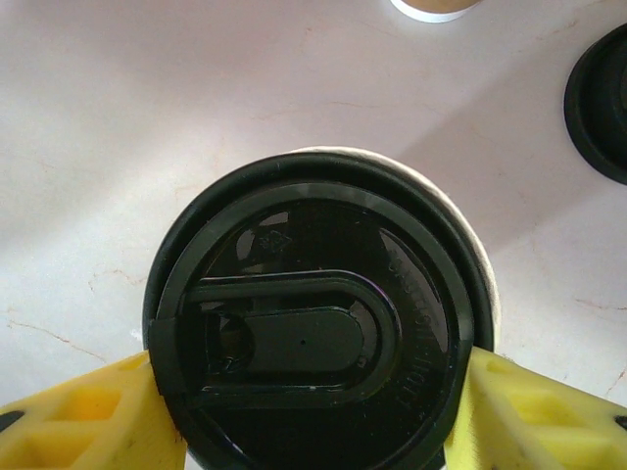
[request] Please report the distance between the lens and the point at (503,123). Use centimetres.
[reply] 20.6 centimetres.
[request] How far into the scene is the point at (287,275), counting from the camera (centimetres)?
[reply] 8.4 centimetres.
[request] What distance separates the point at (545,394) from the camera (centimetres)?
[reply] 7.1 centimetres.
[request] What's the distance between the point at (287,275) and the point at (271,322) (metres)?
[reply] 0.011 metres.
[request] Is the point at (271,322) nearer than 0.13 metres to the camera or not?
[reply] Yep.
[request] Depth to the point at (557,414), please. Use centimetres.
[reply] 7.0 centimetres.
